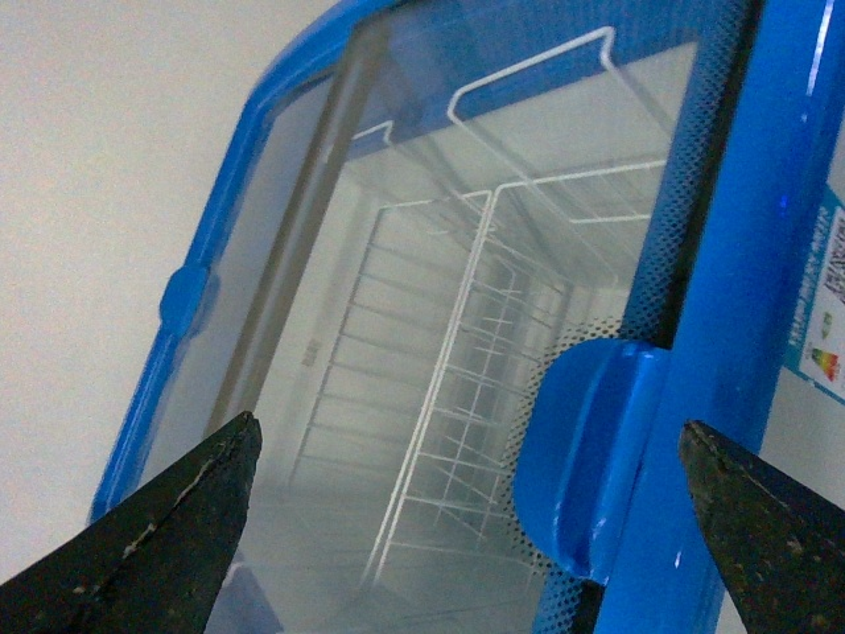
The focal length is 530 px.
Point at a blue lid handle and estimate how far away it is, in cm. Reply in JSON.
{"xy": [588, 462], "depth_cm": 16.2}
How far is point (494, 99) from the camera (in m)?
0.365
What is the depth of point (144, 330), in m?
0.593
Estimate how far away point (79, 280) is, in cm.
55.6
